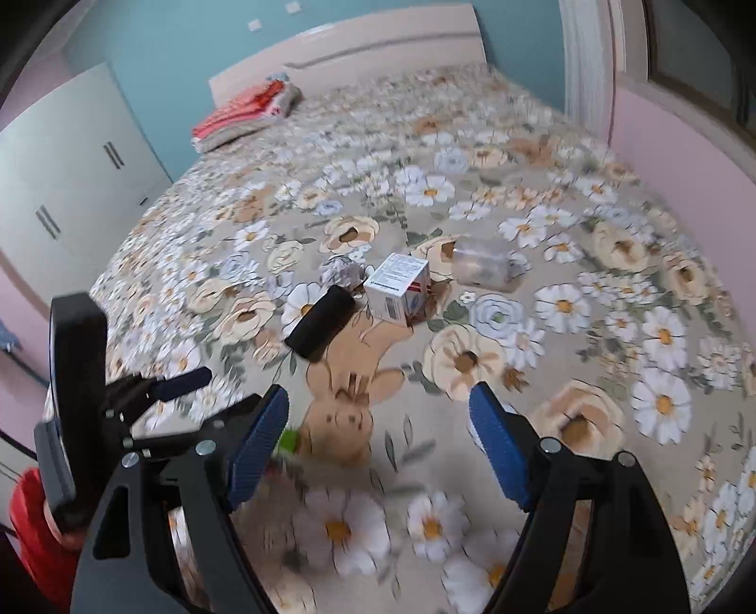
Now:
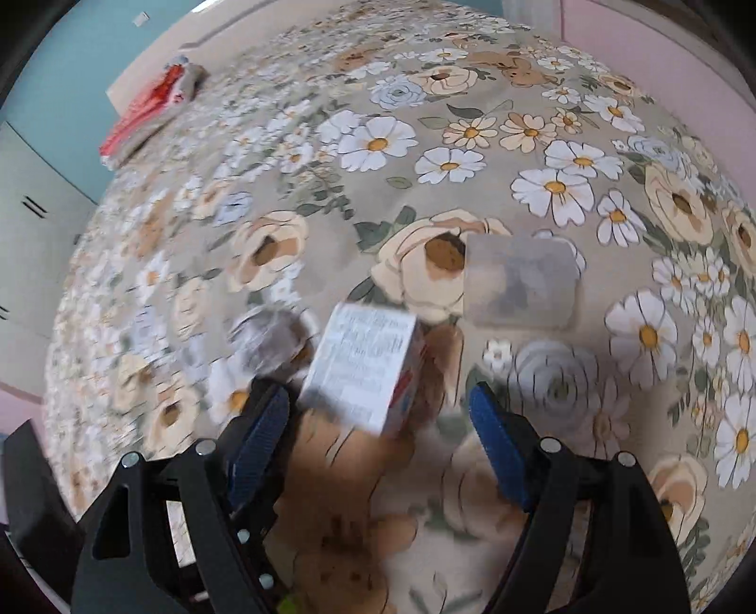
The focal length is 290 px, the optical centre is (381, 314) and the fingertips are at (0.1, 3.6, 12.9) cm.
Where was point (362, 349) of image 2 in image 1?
[400, 269]
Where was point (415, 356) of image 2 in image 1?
[423, 281]
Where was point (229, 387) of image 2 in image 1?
[305, 301]
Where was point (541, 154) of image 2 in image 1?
[527, 211]
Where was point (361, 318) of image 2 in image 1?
[403, 258]
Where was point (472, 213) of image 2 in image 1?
[472, 235]
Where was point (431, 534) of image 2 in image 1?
[411, 384]
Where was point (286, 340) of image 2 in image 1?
[356, 272]
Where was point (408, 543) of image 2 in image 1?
[395, 391]
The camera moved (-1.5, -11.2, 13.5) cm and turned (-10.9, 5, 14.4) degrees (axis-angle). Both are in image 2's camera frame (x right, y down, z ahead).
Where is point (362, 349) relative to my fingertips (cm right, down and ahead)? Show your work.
Match in image 1: (400, 269)
Lens distortion: small
Without the rotation = (400, 269) rotated by (10.9, -5, -14.4) degrees = (356, 210)
Shift in y = 210 - 349 = -139 px
Pixels from centre = 210 - 314 = -104 px
Depth = (focal length * move down - pixels from centre * move ahead) / shift = (290 * (-11.2) - (-104) * 13.5) / (-139) = (-3248 - (-1404)) / (-139) = -1844 / (-139) = 13.3 cm
Right of the camera = (x - centre x) * depth / focal length = (362 - 381) * 13.3 / 290 = -0.9 cm
Down from the camera = (y - centre y) * depth / focal length = (349 - 314) * 13.3 / 290 = 1.6 cm
Offset = (right, down, depth) - fingertips = (-0.9, 1.6, 13.3) - (0.1, 3.6, 12.9) = (-1.0, -2.0, 0.4) cm
If I closed now, would that point be between the fingertips? no
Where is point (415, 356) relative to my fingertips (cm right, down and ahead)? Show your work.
Match in image 1: (423, 281)
Lens distortion: small
Without the rotation = (423, 281) rotated by (10.9, -5, -14.4) degrees = (382, 217)
Shift in y = 217 - 356 = -139 px
Pixels from centre = 217 - 314 = -97 px
Depth = (focal length * move down - pixels from centre * move ahead) / shift = (290 * (-11.2) - (-97) * 13.5) / (-139) = (-3248 - (-1309.5)) / (-139) = -1938.5 / (-139) = 13.9 cm
Right of the camera = (x - centre x) * depth / focal length = (415 - 381) * 13.9 / 290 = 1.6 cm
Down from the camera = (y - centre y) * depth / focal length = (356 - 314) * 13.9 / 290 = 2.0 cm
Offset = (right, down, depth) - fingertips = (1.6, 2.0, 13.9) - (0.1, 3.6, 12.9) = (1.5, -1.6, 1.0) cm
If I closed now, would that point be between the fingertips? maybe
